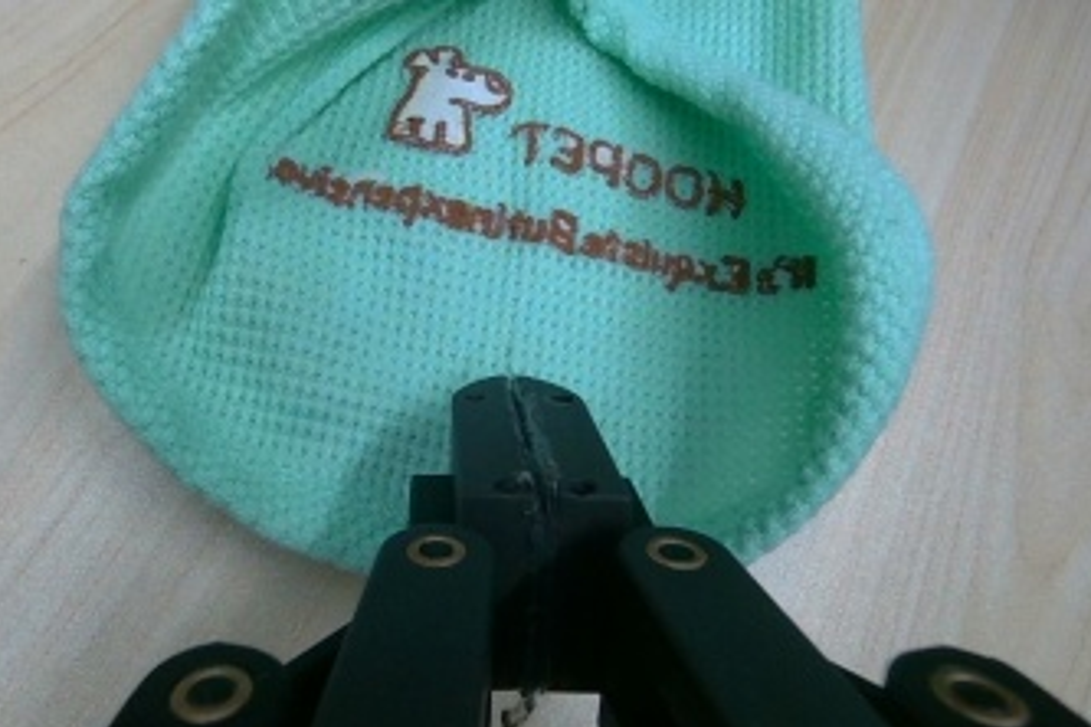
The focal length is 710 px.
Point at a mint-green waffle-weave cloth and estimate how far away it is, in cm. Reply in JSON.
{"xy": [417, 198], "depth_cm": 10.3}
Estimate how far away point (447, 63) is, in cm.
11.3
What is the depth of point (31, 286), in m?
0.11
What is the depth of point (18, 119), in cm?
12.3
